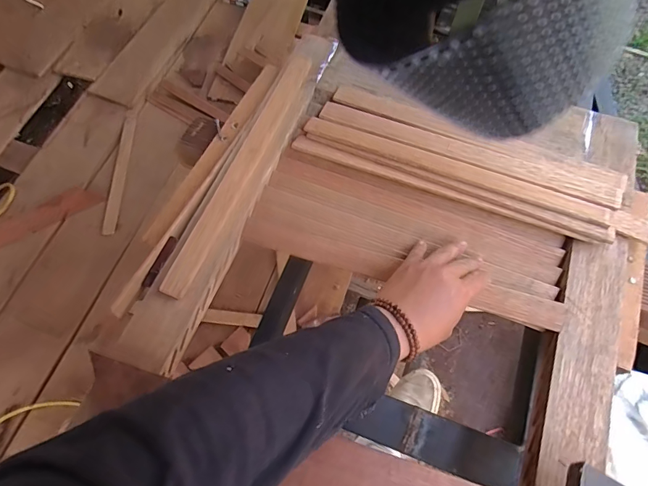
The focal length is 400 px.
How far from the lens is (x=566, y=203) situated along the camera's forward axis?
483mm

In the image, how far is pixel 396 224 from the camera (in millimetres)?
494

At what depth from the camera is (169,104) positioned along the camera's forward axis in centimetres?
121.6

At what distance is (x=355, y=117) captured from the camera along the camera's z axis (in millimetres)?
556

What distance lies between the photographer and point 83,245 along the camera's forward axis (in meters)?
1.03

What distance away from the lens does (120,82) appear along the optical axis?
1.20 m

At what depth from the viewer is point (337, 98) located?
0.57 metres

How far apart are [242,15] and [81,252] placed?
92.6 cm

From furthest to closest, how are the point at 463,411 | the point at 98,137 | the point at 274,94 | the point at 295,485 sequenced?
the point at 463,411 > the point at 98,137 > the point at 274,94 > the point at 295,485

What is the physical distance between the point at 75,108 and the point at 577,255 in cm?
136.1

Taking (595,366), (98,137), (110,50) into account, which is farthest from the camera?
(110,50)

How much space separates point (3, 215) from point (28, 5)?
2.609 ft

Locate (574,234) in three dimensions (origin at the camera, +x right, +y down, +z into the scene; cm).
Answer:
(29.2, -1.0, 46.7)

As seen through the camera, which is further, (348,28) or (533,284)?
(348,28)

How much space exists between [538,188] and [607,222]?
0.08m

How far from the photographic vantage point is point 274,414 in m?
0.26

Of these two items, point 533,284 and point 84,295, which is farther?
point 84,295

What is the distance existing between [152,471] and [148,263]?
1.004ft

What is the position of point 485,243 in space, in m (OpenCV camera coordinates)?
(0.197, 0.001, 0.489)

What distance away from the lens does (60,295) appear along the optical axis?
995 mm

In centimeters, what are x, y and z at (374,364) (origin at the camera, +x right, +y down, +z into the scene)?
(4.2, 9.9, 32.9)

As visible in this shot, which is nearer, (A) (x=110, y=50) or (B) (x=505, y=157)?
(B) (x=505, y=157)

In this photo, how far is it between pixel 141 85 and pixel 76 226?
0.47 m
